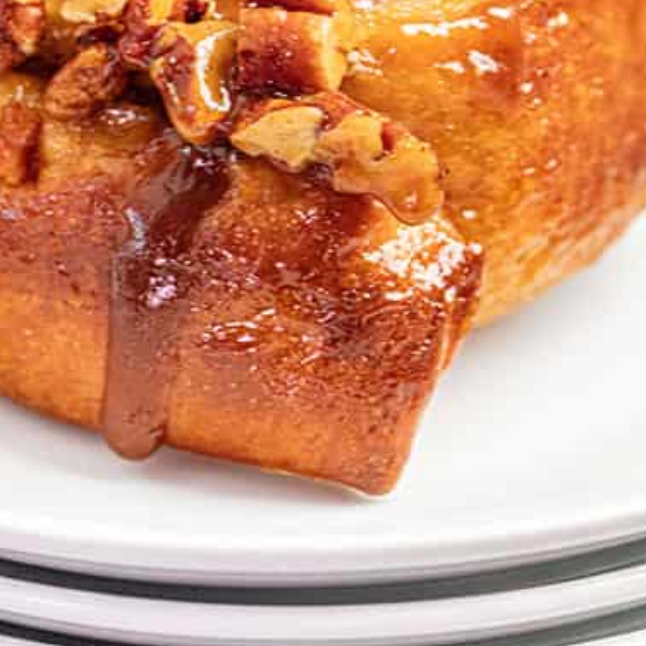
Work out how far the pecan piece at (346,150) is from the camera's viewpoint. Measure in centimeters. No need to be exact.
39 cm
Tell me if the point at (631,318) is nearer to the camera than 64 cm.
Yep
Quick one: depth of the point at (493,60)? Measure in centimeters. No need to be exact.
41 cm
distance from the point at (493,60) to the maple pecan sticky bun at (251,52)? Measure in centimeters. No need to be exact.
3 cm
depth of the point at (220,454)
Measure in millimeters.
397 mm
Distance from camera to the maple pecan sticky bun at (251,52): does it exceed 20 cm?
Yep
